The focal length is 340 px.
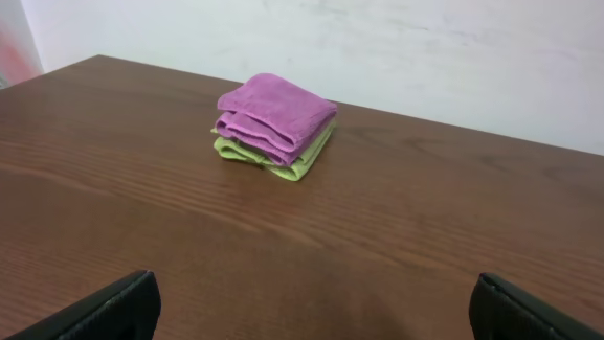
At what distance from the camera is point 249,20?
61.7cm

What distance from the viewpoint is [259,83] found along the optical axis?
445 mm

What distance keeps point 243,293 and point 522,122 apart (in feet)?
1.838

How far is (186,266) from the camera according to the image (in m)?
0.291

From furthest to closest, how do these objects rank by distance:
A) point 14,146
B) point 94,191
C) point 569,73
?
point 569,73, point 14,146, point 94,191

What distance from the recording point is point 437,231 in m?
0.359

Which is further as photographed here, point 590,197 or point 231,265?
point 590,197

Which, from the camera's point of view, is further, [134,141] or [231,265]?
[134,141]

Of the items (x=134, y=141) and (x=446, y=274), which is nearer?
(x=446, y=274)

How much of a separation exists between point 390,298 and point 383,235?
7.4cm

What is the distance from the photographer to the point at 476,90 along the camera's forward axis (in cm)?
57.4

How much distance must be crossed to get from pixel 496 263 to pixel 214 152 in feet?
1.128

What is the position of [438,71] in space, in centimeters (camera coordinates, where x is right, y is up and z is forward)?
(23.5, 17.0, 57.6)

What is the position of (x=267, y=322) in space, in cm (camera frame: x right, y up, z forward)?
(-2.6, -11.5, 25.6)

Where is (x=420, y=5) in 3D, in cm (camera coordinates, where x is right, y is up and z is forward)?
(19.0, 26.5, 53.7)

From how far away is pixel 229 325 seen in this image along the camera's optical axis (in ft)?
0.827

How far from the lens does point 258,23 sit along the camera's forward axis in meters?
0.615

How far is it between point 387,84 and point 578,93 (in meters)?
0.308

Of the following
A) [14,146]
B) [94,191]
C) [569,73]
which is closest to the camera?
[94,191]

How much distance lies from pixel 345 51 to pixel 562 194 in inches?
15.68

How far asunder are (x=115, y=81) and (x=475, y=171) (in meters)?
0.599

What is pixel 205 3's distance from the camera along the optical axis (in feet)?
2.040

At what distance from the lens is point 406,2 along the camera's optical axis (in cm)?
54.0
